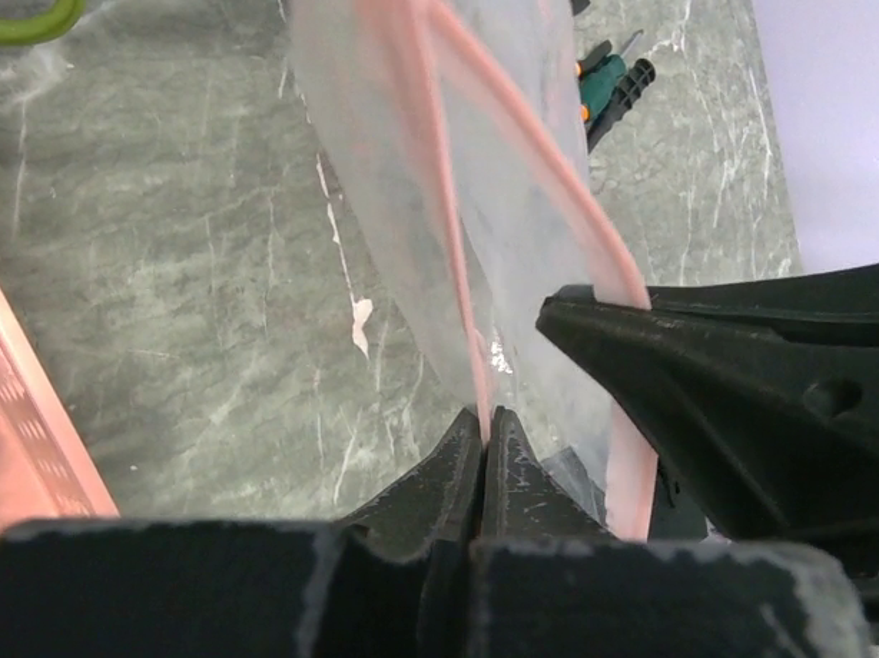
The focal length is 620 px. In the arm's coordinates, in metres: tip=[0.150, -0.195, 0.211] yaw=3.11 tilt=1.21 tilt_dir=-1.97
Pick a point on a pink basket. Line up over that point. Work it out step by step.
Pink basket: pixel (26, 475)
Going straight down, the gripper lands at: (217, 432)
Gap right in the picture ~ -0.070 m
Gap up in the picture ~ -0.019 m
Picture right, in the arm's axes = (cos(yaw), sin(yaw)) = (cos(3.11), sin(3.11)) = (-1.000, 0.032)
Picture up, in the arm's axes = (-sin(yaw), cos(yaw)) = (-0.032, -1.000)
Move = gap right * picture right + gap up * picture up = -0.070 * (-1.000, 0.032) + (-0.019) * (-0.032, -1.000) = (0.071, 0.017) m
New position = tip + move = (0.150, -0.195) + (0.071, 0.017) = (0.221, -0.178) m
Distance to move = sqrt(0.071**2 + 0.017**2) = 0.073 m
Lined up already (within 0.02 m)? 0.073 >= 0.02, so no
